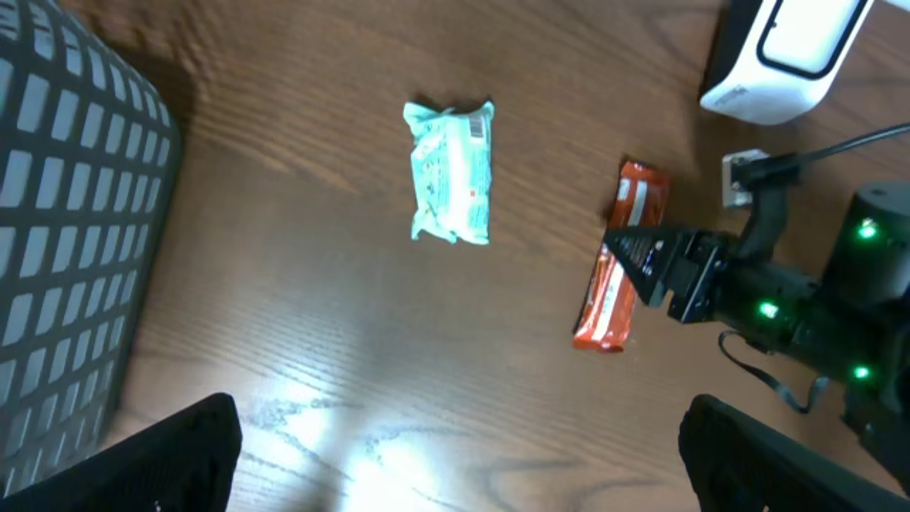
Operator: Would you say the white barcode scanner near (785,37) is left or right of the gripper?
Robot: I'd say right.
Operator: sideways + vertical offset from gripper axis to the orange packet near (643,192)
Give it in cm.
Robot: It's 17.9 cm right and 6.9 cm down in the gripper's frame.
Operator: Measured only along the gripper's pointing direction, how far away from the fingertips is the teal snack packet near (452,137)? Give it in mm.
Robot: Around 318 mm to go.
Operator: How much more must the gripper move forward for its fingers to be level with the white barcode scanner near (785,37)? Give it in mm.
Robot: About 342 mm, forward only.
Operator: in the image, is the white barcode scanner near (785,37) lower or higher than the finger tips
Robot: The white barcode scanner near (785,37) is higher in the image.
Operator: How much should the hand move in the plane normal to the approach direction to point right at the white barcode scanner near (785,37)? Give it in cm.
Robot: It's 26.8 cm right and 6.7 cm up.
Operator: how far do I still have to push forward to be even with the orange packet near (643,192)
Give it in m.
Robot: 0.353 m along the approach axis.
